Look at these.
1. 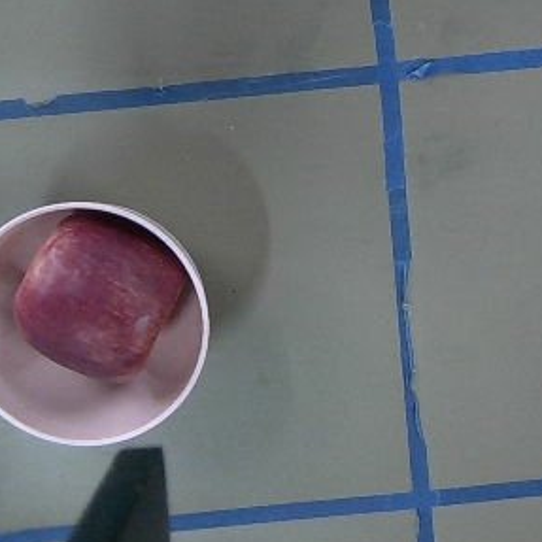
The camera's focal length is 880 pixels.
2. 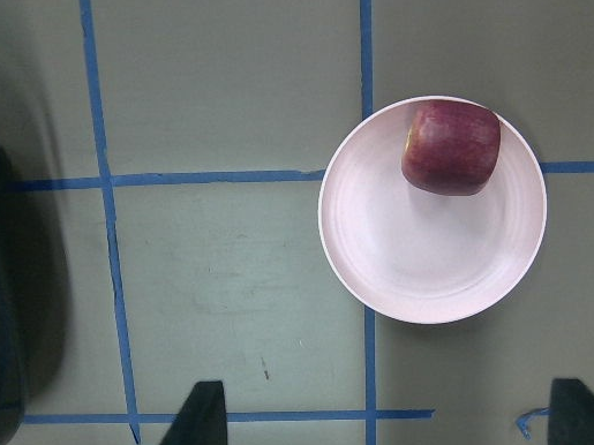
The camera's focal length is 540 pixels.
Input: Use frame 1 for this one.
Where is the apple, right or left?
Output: left
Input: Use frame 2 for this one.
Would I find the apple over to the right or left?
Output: right
